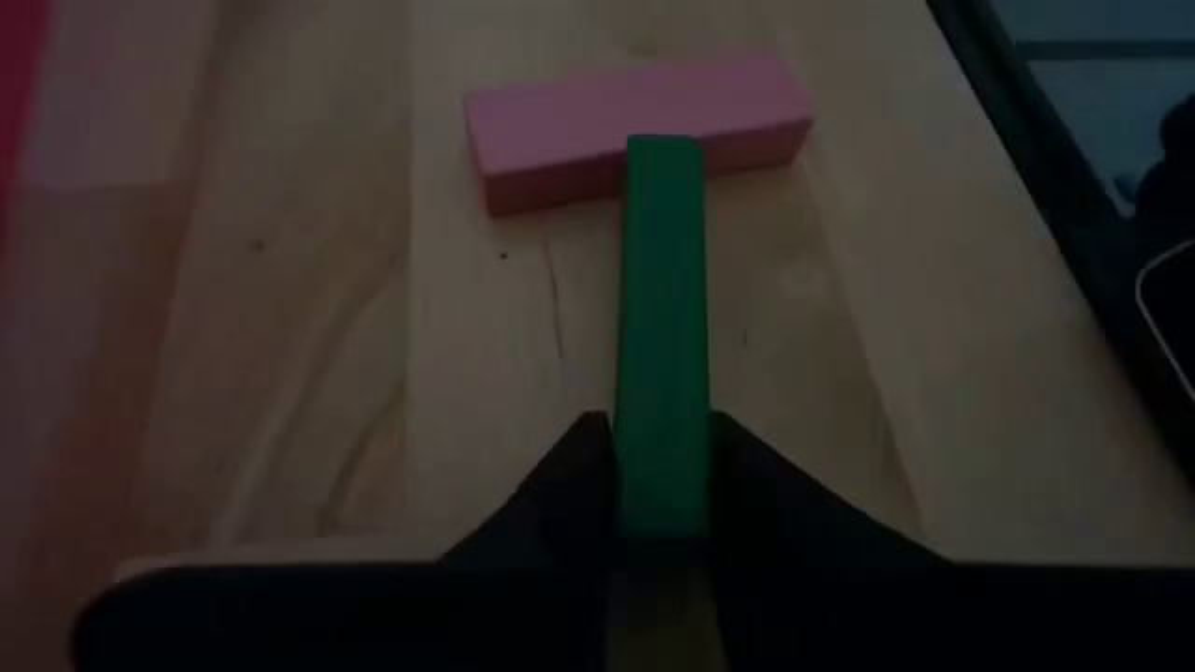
Operator: Tell me the distance from the viewpoint to the green block at x=661, y=413. Report lengths in centimetres.
Robot: Looks like 9.1 cm.
Operator: I'd like to know the width of the green block at x=661, y=413. Report lengths in centimetres.
Robot: Looks like 1.4 cm.
Operator: I'd like to know the distance between the green block at x=661, y=413 and the pink block at x=549, y=129. Report lengths in centimetres.
Robot: My estimate is 6.4 cm.
